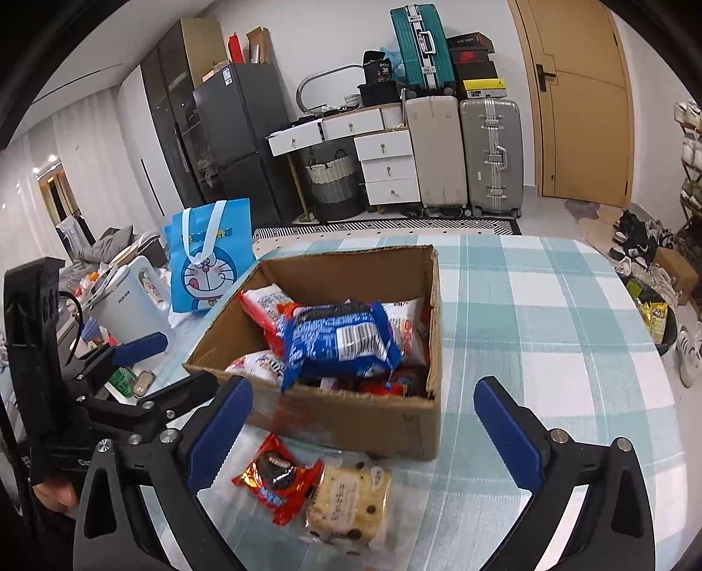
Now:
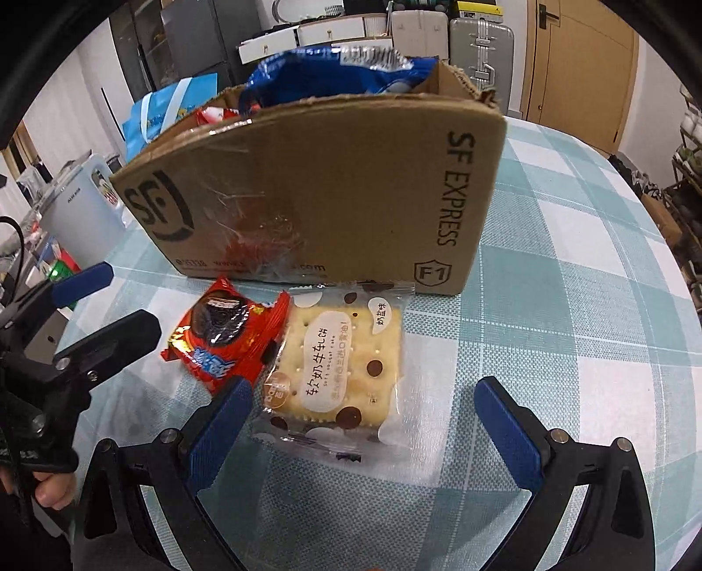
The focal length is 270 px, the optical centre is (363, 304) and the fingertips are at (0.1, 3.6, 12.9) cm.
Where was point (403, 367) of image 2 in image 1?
[389, 508]
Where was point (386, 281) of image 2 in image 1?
[383, 455]
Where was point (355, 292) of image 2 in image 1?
[363, 461]
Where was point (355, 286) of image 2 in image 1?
[364, 455]
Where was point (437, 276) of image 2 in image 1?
[415, 454]
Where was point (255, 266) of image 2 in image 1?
[297, 433]
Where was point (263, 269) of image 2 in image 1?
[303, 436]
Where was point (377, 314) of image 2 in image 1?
[375, 478]
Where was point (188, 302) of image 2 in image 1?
[249, 444]
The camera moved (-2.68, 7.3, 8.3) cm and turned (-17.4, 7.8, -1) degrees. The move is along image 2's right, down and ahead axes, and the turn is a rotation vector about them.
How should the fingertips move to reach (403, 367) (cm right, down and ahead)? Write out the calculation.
In image 1: (389, 508)
Lens distortion: too large to triangulate
Depth by eye ≈ 13.6 cm
Right of the camera = (x − centre x) × depth / focal length = (403 − 363) × 13.6 / 270 = 2.0 cm
Down from the camera = (y − centre y) × depth / focal length = (367 − 304) × 13.6 / 270 = 3.2 cm
From the fingertips = (right, down, depth) − fingertips = (2.0, 3.2, 13.6) − (0.1, 3.6, 12.9) = (1.9, -0.4, 0.7) cm
Would the fingertips close on that exact spot? maybe
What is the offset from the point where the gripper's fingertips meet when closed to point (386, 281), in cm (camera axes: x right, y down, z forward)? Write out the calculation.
In image 1: (383, 455)
Lens distortion: too large to triangulate
Depth by eye ≈ 15.0 cm
Right of the camera = (x − centre x) × depth / focal length = (386 − 363) × 15.0 / 270 = 1.3 cm
Down from the camera = (y − centre y) × depth / focal length = (281 − 304) × 15.0 / 270 = -1.3 cm
From the fingertips = (right, down, depth) − fingertips = (1.3, -1.3, 15.0) − (0.1, 3.6, 12.9) = (1.2, -4.9, 2.1) cm
Would the fingertips close on that exact spot? no
